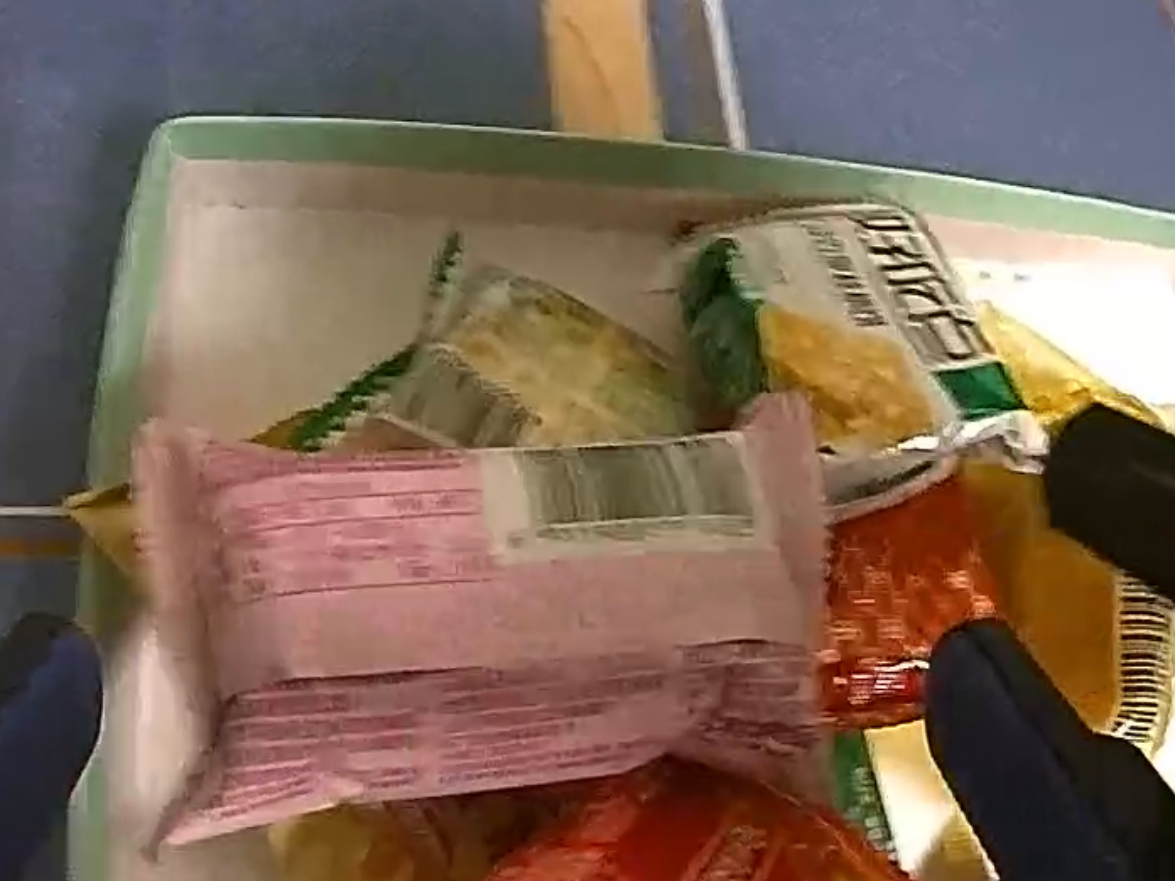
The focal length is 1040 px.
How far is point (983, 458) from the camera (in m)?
0.174
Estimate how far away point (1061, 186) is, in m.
0.261
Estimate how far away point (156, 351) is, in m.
0.192
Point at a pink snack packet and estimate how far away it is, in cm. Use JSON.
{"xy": [384, 621], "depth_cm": 12.2}
